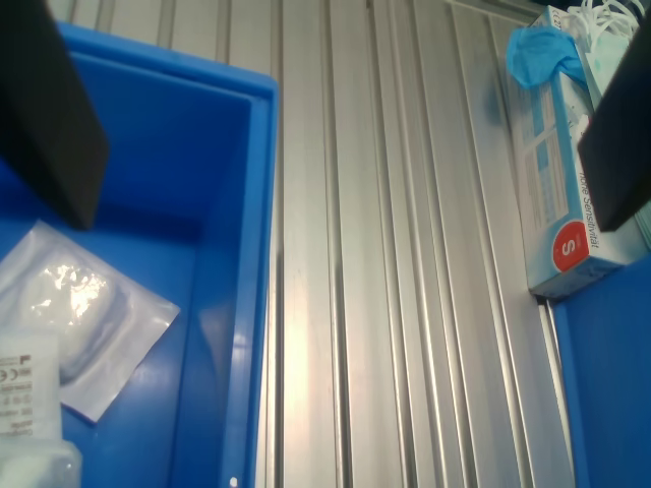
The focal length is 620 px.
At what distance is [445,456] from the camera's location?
0.373m

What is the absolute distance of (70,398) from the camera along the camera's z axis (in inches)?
11.88

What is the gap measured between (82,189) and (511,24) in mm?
566

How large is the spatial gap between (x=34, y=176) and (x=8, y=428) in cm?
20.8

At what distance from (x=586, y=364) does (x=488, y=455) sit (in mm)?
101

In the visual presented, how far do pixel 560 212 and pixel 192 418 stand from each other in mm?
301

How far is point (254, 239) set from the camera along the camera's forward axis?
249 millimetres

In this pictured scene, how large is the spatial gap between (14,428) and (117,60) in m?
0.160

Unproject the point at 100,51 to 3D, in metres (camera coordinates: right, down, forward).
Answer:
(-0.093, -0.077, 0.258)

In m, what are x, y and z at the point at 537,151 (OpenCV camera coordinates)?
(0.167, -0.068, 0.492)

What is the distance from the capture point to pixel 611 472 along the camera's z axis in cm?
38.8

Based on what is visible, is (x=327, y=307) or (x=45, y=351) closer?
(x=45, y=351)

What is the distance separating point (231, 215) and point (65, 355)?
0.102 m

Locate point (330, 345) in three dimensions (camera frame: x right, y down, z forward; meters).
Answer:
(0.003, 0.065, 0.376)

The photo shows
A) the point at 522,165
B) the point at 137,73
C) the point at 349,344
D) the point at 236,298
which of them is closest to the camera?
the point at 236,298

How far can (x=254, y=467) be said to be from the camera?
213mm

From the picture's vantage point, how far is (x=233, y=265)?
0.253m

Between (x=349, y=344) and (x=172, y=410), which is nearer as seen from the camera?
(x=172, y=410)

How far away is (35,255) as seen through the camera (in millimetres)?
319

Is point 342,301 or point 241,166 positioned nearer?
point 241,166

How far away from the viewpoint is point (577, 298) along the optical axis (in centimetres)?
45.1

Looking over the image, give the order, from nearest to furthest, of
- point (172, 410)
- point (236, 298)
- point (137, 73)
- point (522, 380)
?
point (236, 298) → point (137, 73) → point (172, 410) → point (522, 380)

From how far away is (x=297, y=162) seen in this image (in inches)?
16.79
